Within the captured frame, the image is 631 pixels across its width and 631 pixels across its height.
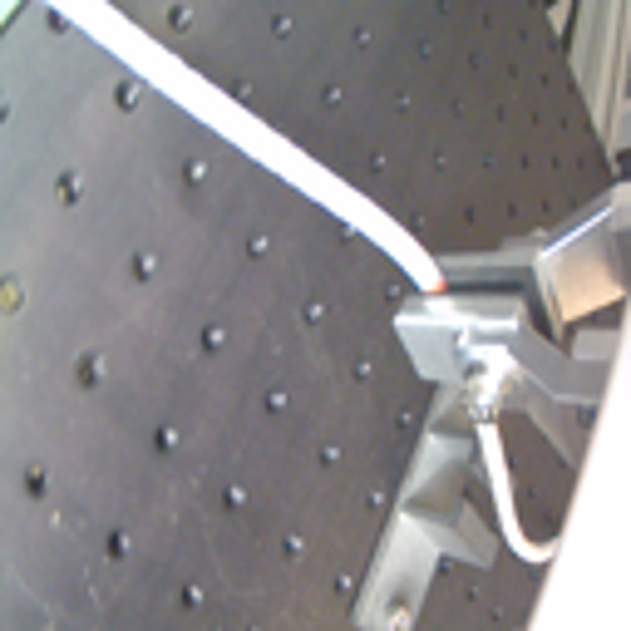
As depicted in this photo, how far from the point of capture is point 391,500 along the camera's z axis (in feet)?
0.60

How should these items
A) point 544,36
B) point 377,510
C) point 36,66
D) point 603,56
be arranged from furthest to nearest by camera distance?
point 603,56 > point 544,36 > point 377,510 > point 36,66

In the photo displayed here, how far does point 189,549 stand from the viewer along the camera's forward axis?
0.454 feet

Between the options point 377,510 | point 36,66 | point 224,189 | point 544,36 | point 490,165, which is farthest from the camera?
point 544,36

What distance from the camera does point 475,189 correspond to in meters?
0.22

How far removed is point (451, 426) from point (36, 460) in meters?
0.14

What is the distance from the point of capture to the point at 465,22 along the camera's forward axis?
21.8 cm

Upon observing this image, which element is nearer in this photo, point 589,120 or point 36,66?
point 36,66

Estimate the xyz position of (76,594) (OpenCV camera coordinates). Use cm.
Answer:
(-6.1, 5.3, 12.0)

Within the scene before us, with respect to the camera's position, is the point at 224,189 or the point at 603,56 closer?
the point at 224,189

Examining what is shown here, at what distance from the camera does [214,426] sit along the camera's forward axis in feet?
0.47

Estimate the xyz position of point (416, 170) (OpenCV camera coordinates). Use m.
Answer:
(0.040, -0.043, 0.194)

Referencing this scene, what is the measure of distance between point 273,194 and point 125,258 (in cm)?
4.8

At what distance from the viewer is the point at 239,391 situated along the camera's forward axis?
0.15m

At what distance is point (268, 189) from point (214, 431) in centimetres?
5.6

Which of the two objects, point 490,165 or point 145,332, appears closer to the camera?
point 145,332

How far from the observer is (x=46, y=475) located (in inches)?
4.60

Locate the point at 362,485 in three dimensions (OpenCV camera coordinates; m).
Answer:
(0.017, 0.042, 0.175)

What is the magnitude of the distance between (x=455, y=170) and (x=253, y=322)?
0.348 feet

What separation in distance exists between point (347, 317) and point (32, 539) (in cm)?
10.8

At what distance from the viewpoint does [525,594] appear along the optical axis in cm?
23.7

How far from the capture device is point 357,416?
0.17 meters
